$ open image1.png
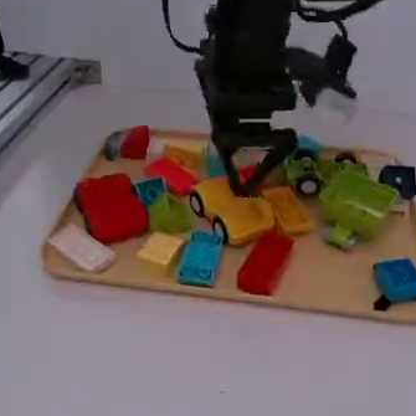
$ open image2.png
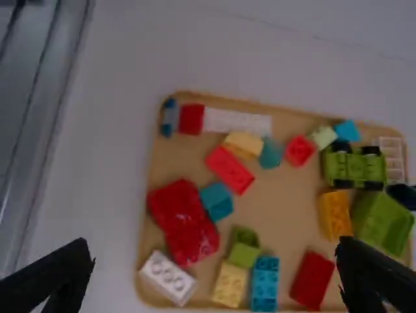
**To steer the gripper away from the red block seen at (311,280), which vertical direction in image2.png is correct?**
Up.

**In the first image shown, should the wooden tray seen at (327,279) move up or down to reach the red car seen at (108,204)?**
Up.

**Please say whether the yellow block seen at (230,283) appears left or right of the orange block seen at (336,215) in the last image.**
Left.

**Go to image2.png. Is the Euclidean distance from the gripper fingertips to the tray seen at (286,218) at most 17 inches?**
Yes.

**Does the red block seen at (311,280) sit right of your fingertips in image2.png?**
Yes.

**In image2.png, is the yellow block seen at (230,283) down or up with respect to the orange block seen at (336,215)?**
Down.

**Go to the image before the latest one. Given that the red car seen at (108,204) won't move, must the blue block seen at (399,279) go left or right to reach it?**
Left.

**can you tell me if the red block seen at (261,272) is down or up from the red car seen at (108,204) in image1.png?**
Down.

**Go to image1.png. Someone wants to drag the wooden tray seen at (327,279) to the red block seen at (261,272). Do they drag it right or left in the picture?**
Left.

